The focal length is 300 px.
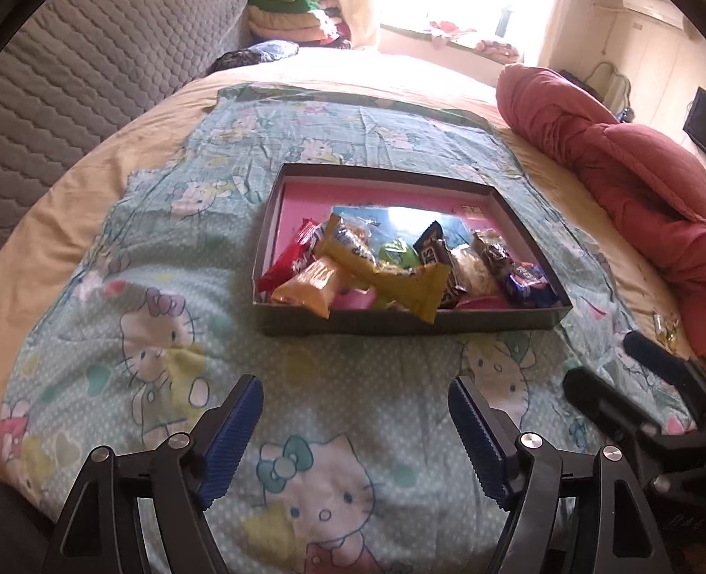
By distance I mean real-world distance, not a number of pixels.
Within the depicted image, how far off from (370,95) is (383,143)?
31.9 cm

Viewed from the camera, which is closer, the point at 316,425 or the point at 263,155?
the point at 316,425

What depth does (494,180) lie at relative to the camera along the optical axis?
1.593 ft

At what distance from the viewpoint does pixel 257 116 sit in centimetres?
51.3

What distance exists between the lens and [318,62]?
0.980 meters

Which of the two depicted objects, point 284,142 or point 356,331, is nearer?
point 356,331

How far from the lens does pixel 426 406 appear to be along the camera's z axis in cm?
20.4

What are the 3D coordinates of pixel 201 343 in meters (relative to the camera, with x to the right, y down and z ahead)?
(-0.108, 0.040, 0.194)

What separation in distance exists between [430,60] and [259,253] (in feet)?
9.609

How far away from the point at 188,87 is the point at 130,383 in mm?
852

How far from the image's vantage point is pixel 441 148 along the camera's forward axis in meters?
0.525

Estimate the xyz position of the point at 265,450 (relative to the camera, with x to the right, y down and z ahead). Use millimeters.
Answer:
(-56, 101, 163)

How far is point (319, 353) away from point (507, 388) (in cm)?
15.9

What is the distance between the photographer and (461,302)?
259mm

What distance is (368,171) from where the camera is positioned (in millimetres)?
370

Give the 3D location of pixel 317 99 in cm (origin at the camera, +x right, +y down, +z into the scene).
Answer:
(-8.4, -43.3, 59.9)

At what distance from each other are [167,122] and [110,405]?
22.05 inches

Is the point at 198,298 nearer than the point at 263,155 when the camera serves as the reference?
Yes

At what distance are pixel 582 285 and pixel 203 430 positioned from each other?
466mm

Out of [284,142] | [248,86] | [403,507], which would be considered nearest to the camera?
[403,507]

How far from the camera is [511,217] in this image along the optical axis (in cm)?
35.9

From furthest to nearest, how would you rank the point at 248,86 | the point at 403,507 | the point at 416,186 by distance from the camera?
the point at 248,86 → the point at 416,186 → the point at 403,507

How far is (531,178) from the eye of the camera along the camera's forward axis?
0.538m
